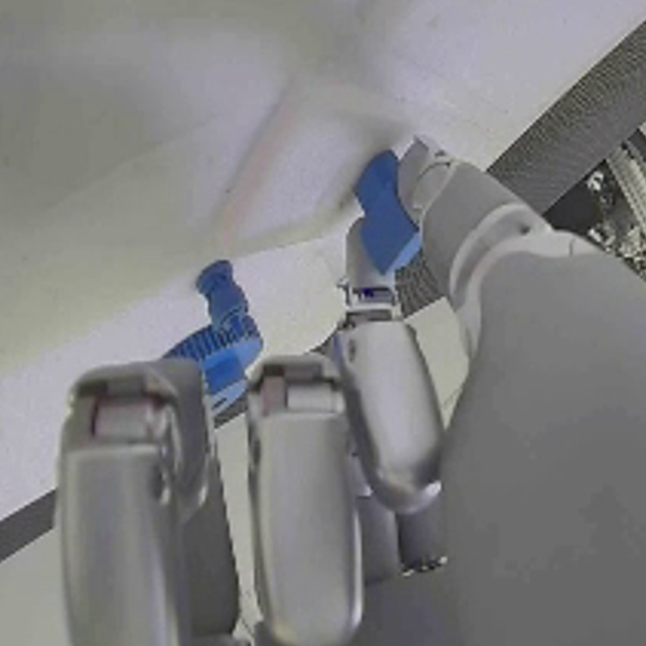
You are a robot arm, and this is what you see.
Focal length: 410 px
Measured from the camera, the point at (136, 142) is 8 cm away.
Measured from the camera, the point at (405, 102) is 12 cm away.
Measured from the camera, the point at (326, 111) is 11 cm away.
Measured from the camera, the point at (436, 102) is 13 cm away.
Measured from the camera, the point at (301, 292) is 23 cm away.
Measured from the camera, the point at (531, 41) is 12 cm away.
